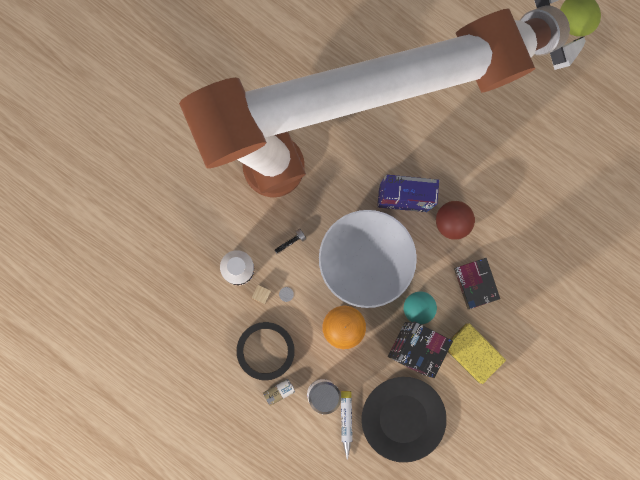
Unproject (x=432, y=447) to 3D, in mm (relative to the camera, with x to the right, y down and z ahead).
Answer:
(192, 353, 2401)

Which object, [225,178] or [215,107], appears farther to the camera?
[225,178]

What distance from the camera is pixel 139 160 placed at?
7.986 ft

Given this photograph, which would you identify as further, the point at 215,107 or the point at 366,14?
the point at 366,14

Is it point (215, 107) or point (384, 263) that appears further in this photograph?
point (384, 263)

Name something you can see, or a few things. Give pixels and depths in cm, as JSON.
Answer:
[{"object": "box", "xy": [408, 193], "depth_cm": 227.8}, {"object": "bolt", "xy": [291, 241], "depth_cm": 241.7}]

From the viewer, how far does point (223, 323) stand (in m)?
2.420

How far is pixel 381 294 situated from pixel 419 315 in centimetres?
7.8

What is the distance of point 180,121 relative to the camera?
2.440 metres

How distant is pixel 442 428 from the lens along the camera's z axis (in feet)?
7.887

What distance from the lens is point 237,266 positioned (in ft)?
7.577

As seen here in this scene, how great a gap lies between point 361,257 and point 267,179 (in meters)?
0.245

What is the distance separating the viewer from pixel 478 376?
2.390m

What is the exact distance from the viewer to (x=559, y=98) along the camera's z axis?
246.2 cm

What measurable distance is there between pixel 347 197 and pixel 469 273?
0.812ft

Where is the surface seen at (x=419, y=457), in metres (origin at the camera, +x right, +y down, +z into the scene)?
(0.169, 0.370, 2.399)

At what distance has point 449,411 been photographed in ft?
7.945

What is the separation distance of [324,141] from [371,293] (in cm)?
27.6
